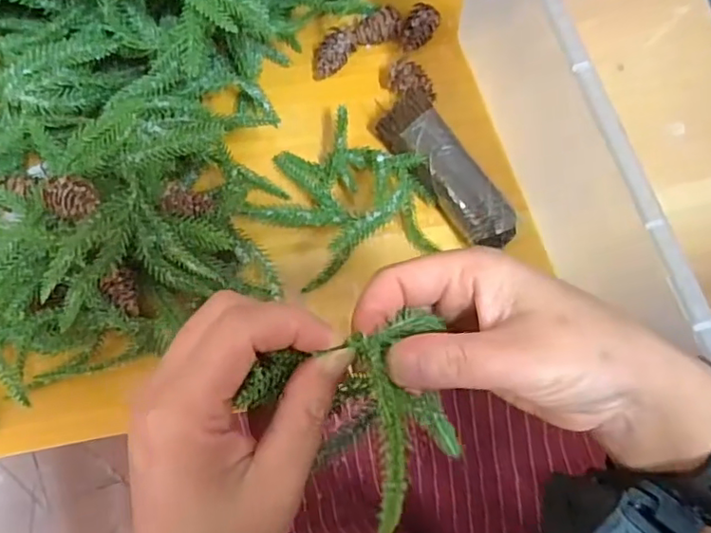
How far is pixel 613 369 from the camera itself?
21.3cm

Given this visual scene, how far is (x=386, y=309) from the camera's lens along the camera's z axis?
0.727ft

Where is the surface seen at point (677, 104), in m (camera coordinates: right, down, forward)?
(0.222, -0.112, 0.419)

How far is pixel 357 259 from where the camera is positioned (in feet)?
1.234

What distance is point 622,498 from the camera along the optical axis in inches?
9.18

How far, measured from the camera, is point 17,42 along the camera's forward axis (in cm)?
33.7

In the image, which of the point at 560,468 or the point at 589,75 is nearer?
the point at 589,75

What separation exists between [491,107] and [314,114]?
0.394ft

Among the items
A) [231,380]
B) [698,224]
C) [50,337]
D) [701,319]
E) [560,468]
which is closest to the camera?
[231,380]

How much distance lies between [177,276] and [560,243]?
0.233 m

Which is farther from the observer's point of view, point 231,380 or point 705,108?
point 705,108

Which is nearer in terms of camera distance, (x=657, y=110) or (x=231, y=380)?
(x=231, y=380)

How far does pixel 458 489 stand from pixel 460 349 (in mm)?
239

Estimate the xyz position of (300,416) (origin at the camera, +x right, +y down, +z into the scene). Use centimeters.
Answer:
(-1.8, 5.0, 19.1)

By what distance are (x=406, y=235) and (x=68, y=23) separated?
0.802ft

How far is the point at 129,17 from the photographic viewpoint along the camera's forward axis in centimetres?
33.5

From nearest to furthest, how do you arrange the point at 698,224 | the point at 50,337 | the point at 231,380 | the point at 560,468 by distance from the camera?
the point at 231,380 < the point at 50,337 < the point at 560,468 < the point at 698,224

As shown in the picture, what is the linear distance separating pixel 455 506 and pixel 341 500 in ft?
0.255

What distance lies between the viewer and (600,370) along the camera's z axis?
21.1cm

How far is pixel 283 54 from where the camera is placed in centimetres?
40.3

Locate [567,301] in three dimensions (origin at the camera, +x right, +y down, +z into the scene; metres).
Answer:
(0.077, 0.013, 0.217)

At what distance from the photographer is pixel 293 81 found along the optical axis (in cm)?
40.5

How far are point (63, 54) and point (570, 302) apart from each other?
0.298 meters
